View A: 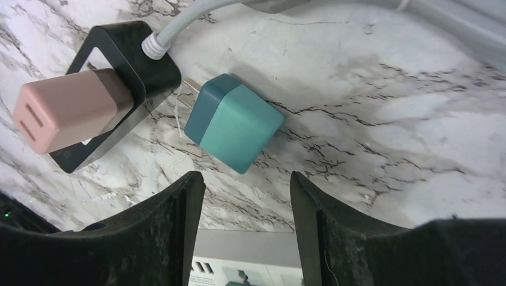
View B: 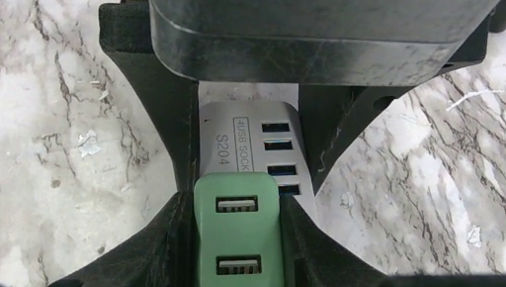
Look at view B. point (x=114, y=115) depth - 0.23 m
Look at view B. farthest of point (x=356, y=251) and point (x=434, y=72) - point (x=356, y=251)
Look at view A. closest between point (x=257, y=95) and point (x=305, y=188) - point (x=305, y=188)
